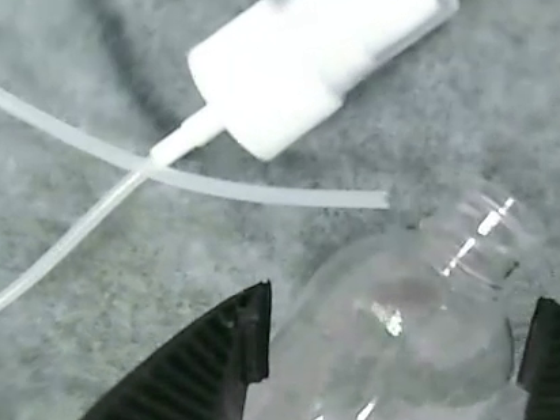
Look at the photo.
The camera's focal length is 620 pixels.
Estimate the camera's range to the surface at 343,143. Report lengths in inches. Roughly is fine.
approx. 5 in
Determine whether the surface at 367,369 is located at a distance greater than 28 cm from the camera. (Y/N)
N
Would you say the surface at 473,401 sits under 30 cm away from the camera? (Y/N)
Y
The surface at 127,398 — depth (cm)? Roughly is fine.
approx. 10 cm
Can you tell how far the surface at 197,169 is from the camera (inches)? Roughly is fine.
approx. 5 in
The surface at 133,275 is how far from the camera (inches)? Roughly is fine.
approx. 6 in
